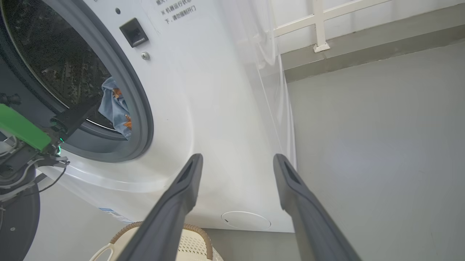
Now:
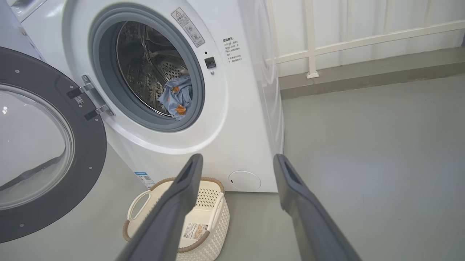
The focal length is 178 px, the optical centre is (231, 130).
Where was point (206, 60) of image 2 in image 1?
[125, 28]
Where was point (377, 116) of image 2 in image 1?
[421, 95]
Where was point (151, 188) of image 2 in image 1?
[112, 240]
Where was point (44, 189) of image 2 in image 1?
out of view
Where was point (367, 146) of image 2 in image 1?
[419, 144]
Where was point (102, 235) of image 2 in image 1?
out of view
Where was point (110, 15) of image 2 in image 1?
out of view
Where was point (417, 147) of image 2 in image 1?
out of view
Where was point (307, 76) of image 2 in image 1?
[315, 49]
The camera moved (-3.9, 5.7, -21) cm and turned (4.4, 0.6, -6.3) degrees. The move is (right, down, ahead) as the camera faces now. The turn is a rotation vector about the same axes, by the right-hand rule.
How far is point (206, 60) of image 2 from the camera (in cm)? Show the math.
In image 1: (125, 28)
Lens distortion: small
With the camera's turn undone = (125, 28) rotated by (-4.4, -0.6, 6.3) degrees = (138, 34)
Parallax in x = 138 − 206 = -68 px
Pixels from centre = 138 − 231 = -93 px
Depth = (focal length × move right − pixels from centre × move ahead) / parallax = (178 × (-3.9) − (-93) × (-21)) / (-68) = (-694.2 − 1953) / (-68) = -2647.2 / (-68) = 38.9 cm
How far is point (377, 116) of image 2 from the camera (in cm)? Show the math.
In image 1: (421, 95)
Lens distortion: too large to triangulate
Estimated depth ≈ 73.1 cm
